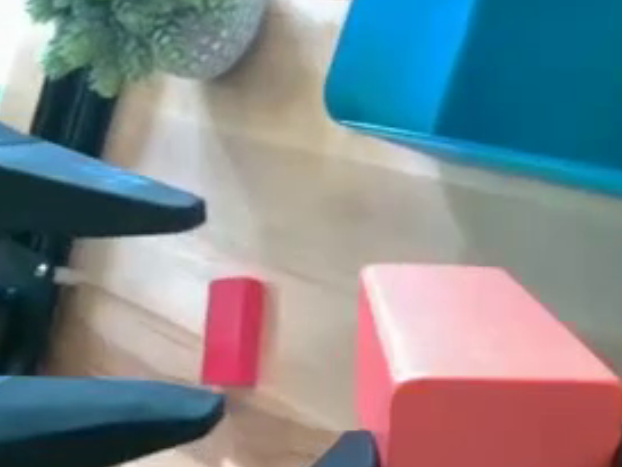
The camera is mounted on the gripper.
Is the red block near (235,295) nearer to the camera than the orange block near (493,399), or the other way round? orange block
